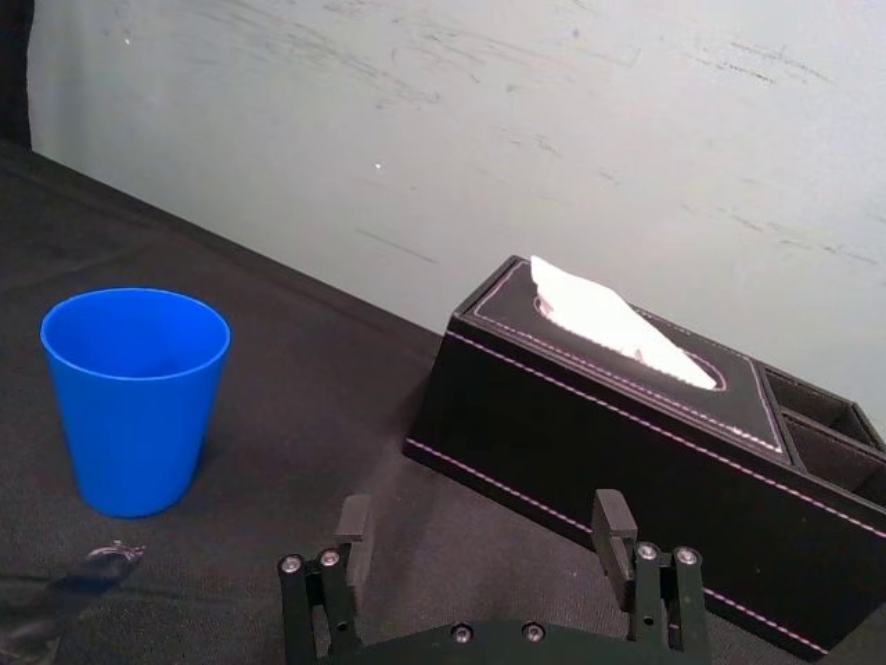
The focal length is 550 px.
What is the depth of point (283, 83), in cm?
68.3
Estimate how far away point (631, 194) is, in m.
0.59
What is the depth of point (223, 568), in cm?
22.3
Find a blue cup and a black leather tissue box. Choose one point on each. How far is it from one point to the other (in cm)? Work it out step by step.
Blue cup: at (136, 353), depth ≈ 24.2 cm
Black leather tissue box: at (757, 471), depth ≈ 24.5 cm
Difference across the image ≈ 28.5 cm
Depth difference = 24.5 − 24.2 = 0.3 cm
Distance = √(difference across the image² + depth difference²) = √(28.5² + 0.3²) = 28.5 cm
